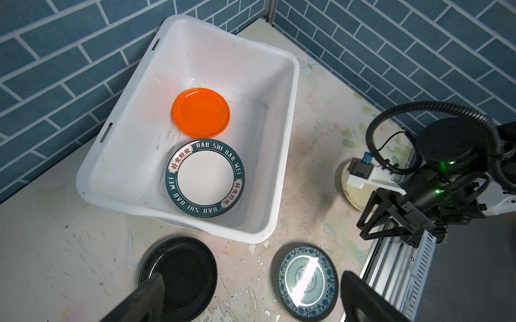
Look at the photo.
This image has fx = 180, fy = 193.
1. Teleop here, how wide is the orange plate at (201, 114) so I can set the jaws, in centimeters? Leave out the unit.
14.7
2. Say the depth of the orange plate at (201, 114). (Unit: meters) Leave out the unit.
0.478
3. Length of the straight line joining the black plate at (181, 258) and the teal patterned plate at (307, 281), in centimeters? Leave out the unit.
28.8
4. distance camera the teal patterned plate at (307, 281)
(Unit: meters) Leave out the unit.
0.421
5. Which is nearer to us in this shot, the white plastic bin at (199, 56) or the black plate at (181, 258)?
black plate
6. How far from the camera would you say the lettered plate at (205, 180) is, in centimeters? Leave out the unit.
43.0
